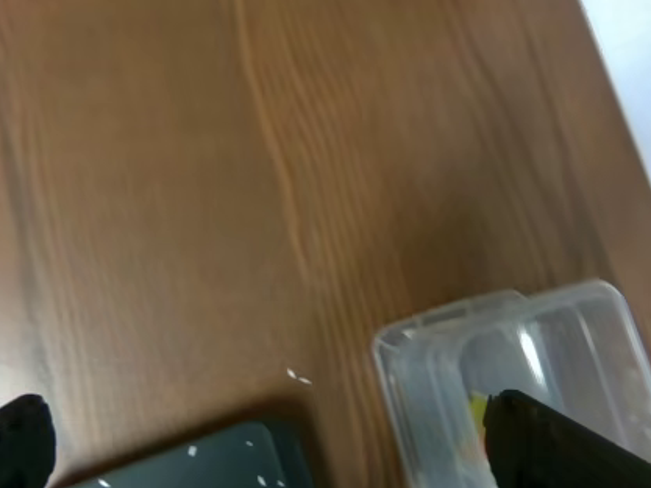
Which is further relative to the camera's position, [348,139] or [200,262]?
[348,139]

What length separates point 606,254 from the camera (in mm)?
480

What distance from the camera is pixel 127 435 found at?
333 mm

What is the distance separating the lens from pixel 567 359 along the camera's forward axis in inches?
15.62

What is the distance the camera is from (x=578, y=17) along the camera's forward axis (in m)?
0.525

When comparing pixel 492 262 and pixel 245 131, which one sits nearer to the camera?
pixel 245 131

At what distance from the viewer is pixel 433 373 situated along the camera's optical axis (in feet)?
1.084

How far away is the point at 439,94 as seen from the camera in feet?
1.508

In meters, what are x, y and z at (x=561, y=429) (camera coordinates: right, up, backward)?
(0.035, -0.028, -0.080)

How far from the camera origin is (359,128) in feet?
1.409

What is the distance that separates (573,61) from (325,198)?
29.3cm

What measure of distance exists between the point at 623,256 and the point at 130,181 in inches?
17.01

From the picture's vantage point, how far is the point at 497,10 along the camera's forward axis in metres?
0.497

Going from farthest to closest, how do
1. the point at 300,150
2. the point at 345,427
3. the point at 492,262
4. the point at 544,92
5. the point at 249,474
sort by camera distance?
the point at 544,92, the point at 492,262, the point at 300,150, the point at 345,427, the point at 249,474

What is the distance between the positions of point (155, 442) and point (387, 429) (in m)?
0.171

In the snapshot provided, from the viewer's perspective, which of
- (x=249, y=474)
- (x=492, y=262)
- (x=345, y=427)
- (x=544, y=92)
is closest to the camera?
(x=249, y=474)

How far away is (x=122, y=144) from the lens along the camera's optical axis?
1.204 feet

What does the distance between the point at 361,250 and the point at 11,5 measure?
332 mm

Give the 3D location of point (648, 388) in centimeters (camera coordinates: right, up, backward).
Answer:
(20.6, -9.3, -35.0)

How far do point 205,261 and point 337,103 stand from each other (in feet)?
0.570

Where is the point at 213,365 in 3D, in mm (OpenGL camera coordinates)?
(-81, -88, -358)

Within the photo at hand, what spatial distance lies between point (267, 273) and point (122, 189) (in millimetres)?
125

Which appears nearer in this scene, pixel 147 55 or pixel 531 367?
pixel 147 55
